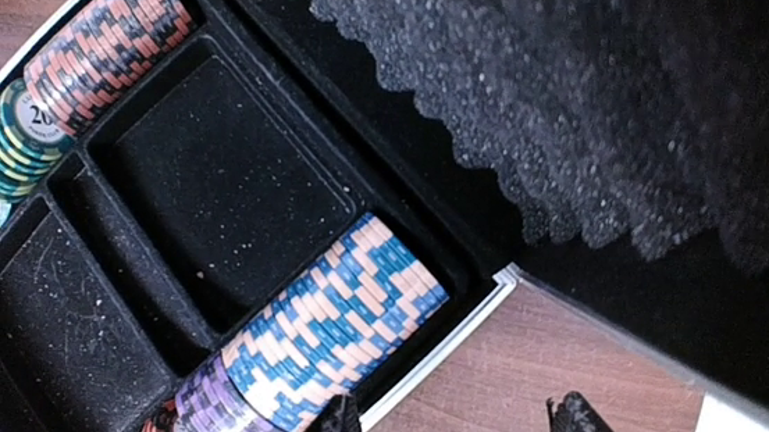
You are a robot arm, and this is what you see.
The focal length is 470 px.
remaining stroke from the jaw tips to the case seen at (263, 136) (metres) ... 0.102
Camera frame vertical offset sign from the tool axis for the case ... up
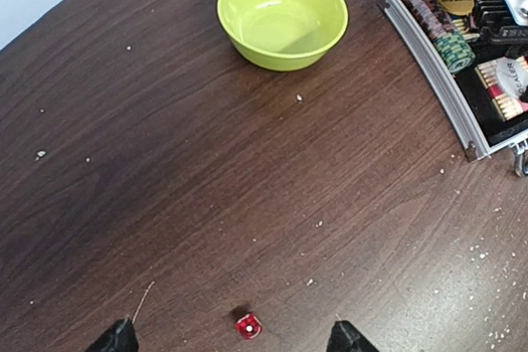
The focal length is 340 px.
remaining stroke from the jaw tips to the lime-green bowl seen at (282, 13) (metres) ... 0.281
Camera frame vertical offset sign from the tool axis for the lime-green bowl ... up
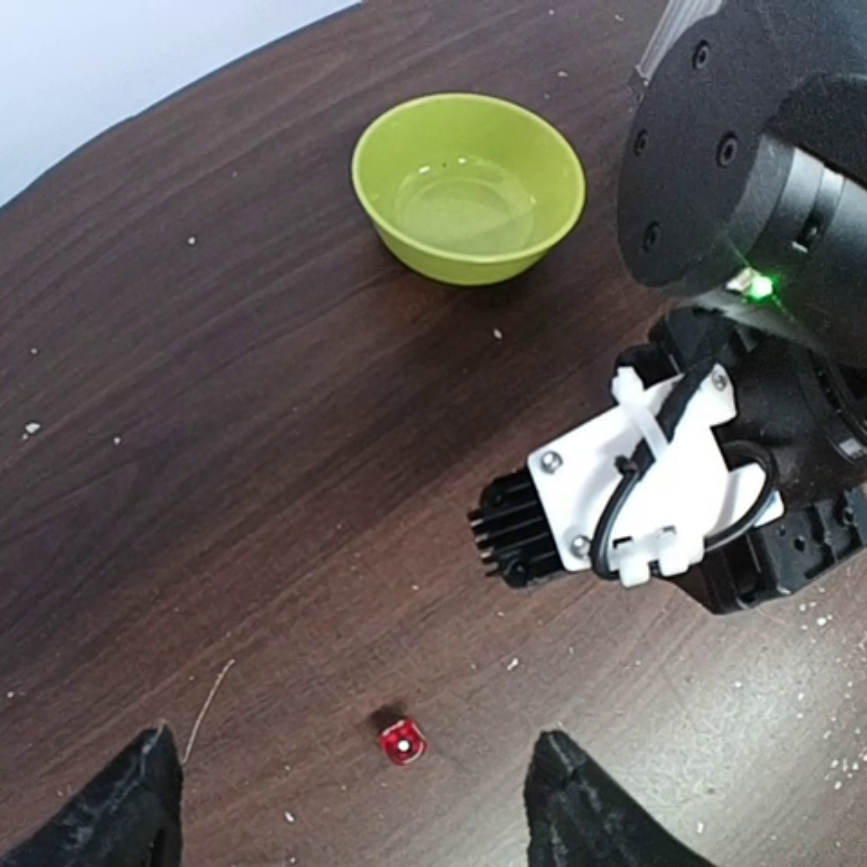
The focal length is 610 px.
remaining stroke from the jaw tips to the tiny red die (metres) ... 0.104
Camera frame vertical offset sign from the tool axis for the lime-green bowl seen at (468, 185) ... up
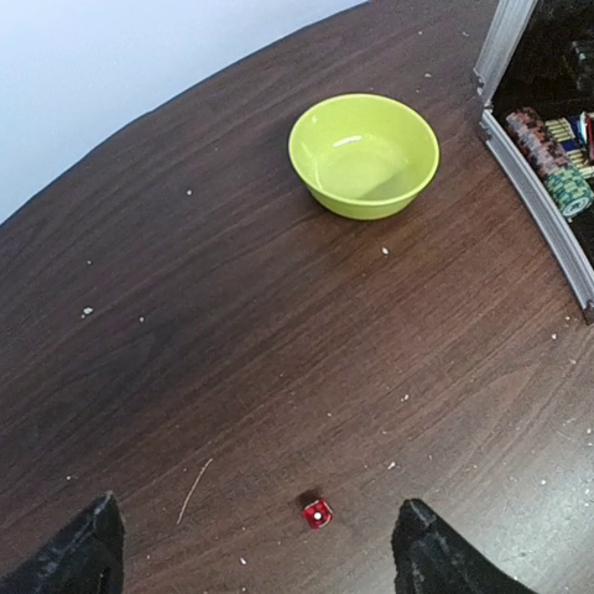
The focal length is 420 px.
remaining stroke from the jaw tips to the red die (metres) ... 0.110
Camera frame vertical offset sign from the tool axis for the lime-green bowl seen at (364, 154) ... up
